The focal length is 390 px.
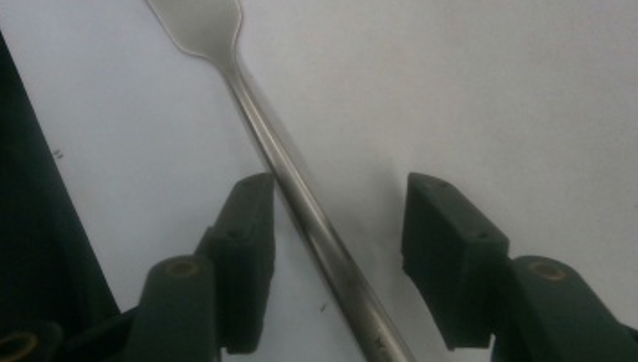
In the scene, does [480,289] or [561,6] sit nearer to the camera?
[480,289]

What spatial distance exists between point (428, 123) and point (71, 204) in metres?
0.112

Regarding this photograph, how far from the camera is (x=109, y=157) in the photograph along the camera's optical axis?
0.116m

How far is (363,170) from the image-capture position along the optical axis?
11.6cm

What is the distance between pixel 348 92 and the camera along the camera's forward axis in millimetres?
115

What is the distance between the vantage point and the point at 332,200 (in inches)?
4.59

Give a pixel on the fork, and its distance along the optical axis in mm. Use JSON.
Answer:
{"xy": [283, 177], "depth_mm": 116}

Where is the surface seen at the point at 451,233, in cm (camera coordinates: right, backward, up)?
(2.4, -7.3, -1.0)

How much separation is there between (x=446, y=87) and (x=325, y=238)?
0.186ft

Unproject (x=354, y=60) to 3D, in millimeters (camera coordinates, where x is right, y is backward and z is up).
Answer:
(10, -115, 35)

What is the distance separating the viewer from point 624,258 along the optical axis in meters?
0.117

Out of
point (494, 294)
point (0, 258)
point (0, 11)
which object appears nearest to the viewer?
point (494, 294)

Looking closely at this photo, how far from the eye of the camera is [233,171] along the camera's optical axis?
0.116 m

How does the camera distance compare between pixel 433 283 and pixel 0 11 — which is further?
pixel 0 11

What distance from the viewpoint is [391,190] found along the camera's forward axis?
0.381 feet

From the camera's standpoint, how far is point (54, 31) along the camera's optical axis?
4.50 inches

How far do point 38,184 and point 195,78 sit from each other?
0.258 ft

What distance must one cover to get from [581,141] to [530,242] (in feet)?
0.107
